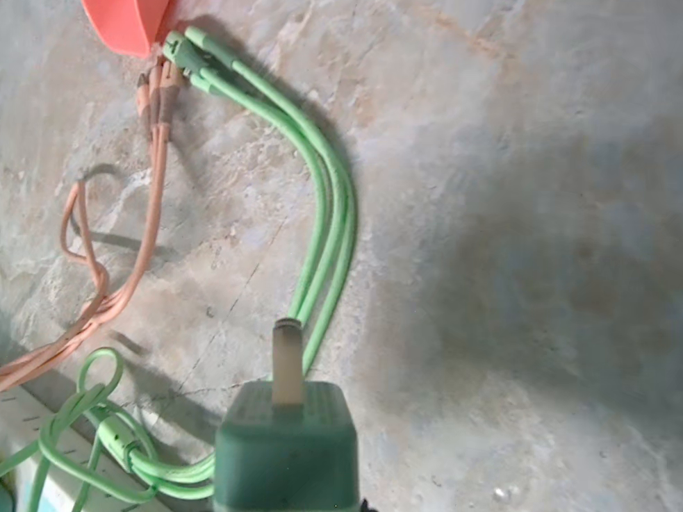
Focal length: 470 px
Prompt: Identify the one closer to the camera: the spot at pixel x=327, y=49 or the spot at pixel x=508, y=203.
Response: spot at pixel x=508, y=203

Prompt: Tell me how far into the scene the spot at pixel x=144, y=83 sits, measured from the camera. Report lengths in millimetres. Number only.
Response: 211

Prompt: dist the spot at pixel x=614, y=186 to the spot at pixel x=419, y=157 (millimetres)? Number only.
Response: 50

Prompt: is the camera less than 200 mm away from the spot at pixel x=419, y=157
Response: yes

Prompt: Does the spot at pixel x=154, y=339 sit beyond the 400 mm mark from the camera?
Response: no

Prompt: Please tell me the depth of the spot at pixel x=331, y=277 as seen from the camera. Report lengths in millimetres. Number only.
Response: 159

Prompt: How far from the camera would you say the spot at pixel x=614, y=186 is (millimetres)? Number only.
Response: 120

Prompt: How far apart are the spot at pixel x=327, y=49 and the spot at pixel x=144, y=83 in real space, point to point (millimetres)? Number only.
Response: 99

